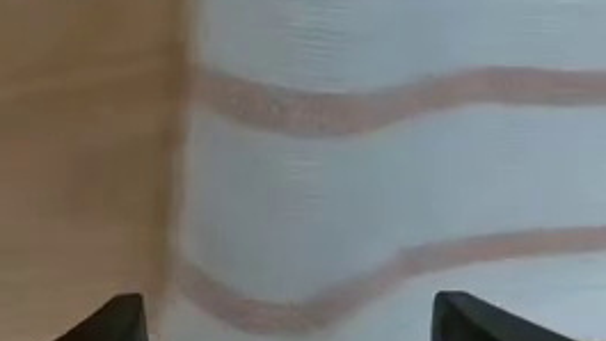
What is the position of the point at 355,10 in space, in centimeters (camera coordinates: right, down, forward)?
(0.8, -2.6, 12.2)

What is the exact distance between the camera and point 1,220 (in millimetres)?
116

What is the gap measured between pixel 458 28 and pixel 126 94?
0.058 meters

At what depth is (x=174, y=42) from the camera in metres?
0.113

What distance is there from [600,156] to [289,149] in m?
0.068

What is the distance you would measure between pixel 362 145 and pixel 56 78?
55 mm

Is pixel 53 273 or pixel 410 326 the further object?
pixel 410 326

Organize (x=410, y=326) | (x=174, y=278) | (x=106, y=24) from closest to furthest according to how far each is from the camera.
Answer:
(x=106, y=24)
(x=174, y=278)
(x=410, y=326)

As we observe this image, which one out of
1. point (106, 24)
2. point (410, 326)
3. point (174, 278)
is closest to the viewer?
point (106, 24)

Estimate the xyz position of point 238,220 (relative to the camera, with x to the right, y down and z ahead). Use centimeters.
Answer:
(-1.2, 0.9, 13.2)

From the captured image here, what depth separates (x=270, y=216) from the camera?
0.134 m

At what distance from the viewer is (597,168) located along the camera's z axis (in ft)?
0.520

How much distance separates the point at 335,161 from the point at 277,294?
29mm

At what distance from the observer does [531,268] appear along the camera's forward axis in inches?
6.48

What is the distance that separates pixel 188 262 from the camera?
0.434 feet

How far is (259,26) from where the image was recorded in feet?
0.384

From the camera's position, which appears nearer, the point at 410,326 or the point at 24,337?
the point at 24,337

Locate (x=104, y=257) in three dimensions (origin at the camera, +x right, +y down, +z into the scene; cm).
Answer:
(-3.5, 1.5, 12.5)

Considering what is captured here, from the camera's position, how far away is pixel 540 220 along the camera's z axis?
16.0 cm

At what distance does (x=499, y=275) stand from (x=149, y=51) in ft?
0.299

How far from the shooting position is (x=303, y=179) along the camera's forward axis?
133 mm

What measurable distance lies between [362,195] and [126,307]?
5.6cm

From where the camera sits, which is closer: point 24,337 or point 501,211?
point 24,337
